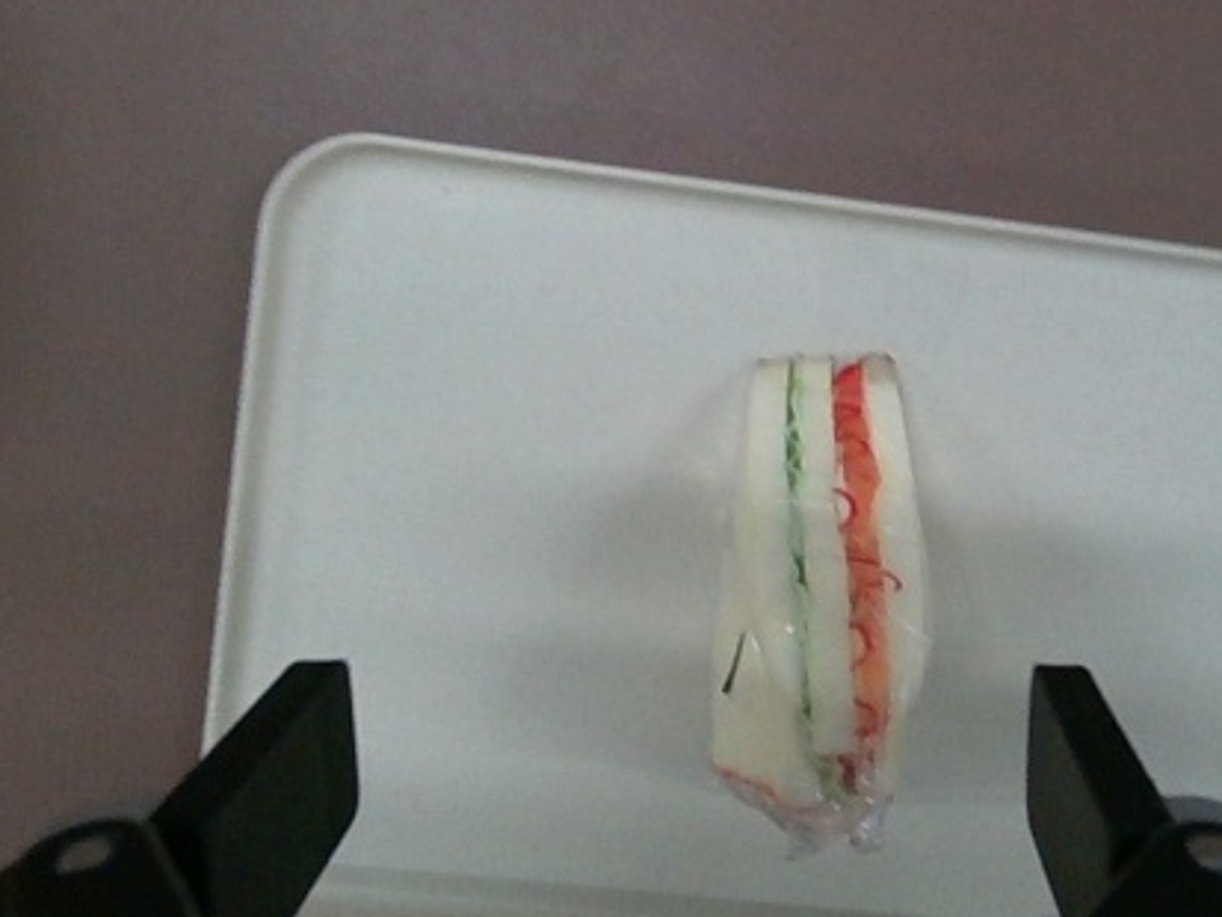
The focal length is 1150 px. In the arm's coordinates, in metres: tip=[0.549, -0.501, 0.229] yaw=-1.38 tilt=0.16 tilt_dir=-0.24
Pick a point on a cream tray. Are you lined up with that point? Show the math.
Cream tray: pixel (486, 451)
Spot straight below the gripper: (704, 454)
Error right in the picture ~ -0.072 m
Error up in the picture ~ 0.003 m
Picture right, in the arm's axes = (cos(yaw), sin(yaw)) = (cos(-1.38), sin(-1.38)) = (0.190, -0.982)
Picture up, in the arm's axes = (-sin(yaw), cos(yaw)) = (0.982, 0.190)
Move = error right * picture right + error up * picture up = -0.072 * (0.190, -0.982) + 0.003 * (0.982, 0.190) = (-0.011, 0.071) m
New position = tip + move = (0.549, -0.501) + (-0.011, 0.071) = (0.538, -0.430) m
Distance to move = sqrt((-0.011)**2 + 0.071**2) = 0.072 m
Lined up (within 0.02 m)? 0.072 >= 0.02, so no
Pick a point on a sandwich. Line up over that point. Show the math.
Sandwich: pixel (832, 596)
Spot straight below the gripper: (704, 454)
Error right in the picture ~ 0.036 m
Error up in the picture ~ -0.033 m
Picture right, in the arm's axes = (cos(yaw), sin(yaw)) = (cos(-1.38), sin(-1.38)) = (0.190, -0.982)
Picture up, in the arm's axes = (-sin(yaw), cos(yaw)) = (0.982, 0.190)
Move = error right * picture right + error up * picture up = 0.036 * (0.190, -0.982) + (-0.033) * (0.982, 0.190) = (-0.026, -0.042) m
New position = tip + move = (0.549, -0.501) + (-0.026, -0.042) = (0.523, -0.543) m
Distance to move = sqrt((-0.026)**2 + (-0.042)**2) = 0.049 m
Lined up to begin with (within 0.02 m)? 0.049 >= 0.02, so no
